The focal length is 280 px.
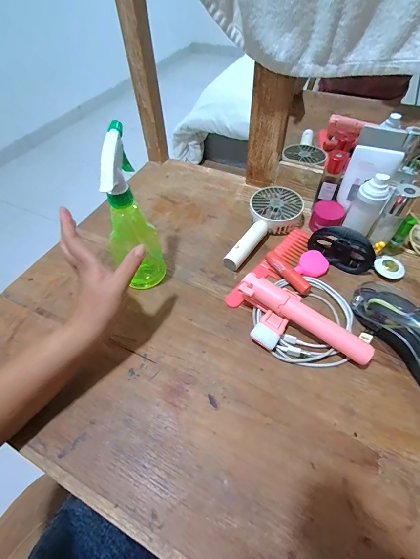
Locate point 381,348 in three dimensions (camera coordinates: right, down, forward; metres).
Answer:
(0.232, 0.093, 0.375)

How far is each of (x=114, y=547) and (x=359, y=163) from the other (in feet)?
2.22

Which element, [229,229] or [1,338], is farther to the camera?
[229,229]

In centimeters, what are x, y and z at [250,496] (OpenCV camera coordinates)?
(4.1, 21.7, 27.8)

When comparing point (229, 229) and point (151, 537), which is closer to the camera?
point (151, 537)

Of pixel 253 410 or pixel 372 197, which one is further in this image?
pixel 372 197

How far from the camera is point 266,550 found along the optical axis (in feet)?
0.83

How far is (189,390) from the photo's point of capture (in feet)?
1.13

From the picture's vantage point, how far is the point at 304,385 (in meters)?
0.35

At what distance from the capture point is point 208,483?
28.6 cm

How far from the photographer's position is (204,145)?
1460 millimetres

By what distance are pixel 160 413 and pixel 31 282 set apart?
31.3 cm

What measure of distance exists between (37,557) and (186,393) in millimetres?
342

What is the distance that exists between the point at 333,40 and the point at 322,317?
36.6 centimetres

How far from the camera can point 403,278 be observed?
436 mm

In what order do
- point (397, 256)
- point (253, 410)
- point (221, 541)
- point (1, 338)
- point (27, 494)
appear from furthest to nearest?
1. point (27, 494)
2. point (397, 256)
3. point (1, 338)
4. point (253, 410)
5. point (221, 541)

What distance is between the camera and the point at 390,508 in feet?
0.89

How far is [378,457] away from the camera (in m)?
0.30

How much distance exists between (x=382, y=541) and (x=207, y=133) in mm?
1518

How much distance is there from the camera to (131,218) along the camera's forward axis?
0.37 m

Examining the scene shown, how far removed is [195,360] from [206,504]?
0.487 feet

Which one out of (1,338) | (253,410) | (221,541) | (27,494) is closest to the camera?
(221,541)

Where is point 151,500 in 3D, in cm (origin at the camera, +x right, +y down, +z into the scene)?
(-5.9, 22.2, 28.0)
